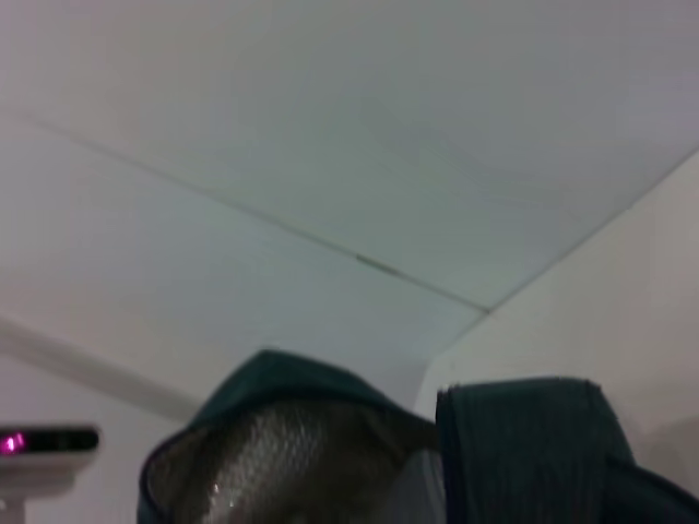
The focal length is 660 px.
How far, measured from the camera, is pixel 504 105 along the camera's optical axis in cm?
43.3

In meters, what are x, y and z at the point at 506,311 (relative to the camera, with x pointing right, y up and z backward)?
(0.146, -0.046, -0.648)

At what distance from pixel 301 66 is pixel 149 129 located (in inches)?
6.64

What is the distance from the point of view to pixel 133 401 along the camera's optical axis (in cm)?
124.4

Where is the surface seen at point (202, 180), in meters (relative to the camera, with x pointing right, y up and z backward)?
(-0.137, 0.075, -0.587)

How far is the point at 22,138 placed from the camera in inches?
24.16

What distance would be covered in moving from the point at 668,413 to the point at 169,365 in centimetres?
78.5

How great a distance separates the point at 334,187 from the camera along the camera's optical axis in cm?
54.5

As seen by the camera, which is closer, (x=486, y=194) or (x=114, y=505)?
(x=486, y=194)

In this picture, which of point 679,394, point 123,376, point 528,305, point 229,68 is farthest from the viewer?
point 123,376

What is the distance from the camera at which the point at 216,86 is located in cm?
48.7

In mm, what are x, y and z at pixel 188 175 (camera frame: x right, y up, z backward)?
(-149, 79, -587)

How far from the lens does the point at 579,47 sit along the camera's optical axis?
0.382 m

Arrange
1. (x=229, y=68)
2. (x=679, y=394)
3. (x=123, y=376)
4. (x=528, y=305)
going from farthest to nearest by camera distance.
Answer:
(x=123, y=376) → (x=528, y=305) → (x=229, y=68) → (x=679, y=394)

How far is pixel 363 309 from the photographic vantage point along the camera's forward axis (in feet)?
2.274

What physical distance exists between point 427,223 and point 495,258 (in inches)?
2.68

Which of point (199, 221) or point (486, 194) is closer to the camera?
point (486, 194)

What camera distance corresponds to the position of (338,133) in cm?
49.4

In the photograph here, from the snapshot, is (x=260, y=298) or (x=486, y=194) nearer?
(x=486, y=194)

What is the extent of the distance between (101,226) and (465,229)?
0.396 metres

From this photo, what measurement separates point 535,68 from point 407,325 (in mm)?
354

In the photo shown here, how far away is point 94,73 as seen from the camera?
51.2 cm

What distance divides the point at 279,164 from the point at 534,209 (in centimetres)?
20.6
